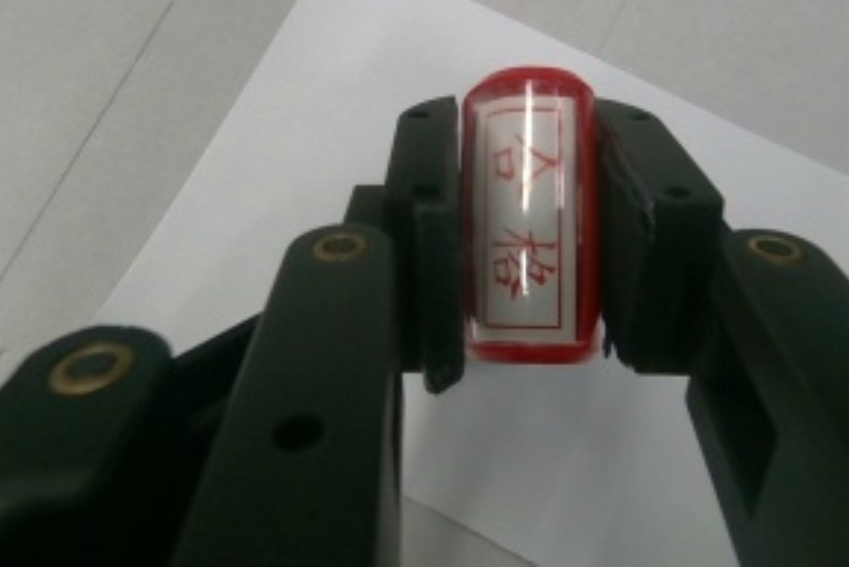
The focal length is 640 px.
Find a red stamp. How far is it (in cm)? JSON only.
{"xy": [530, 227], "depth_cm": 10.0}
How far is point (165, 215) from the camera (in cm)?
13.4
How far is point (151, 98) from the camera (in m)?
0.14
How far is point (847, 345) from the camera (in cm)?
6.4
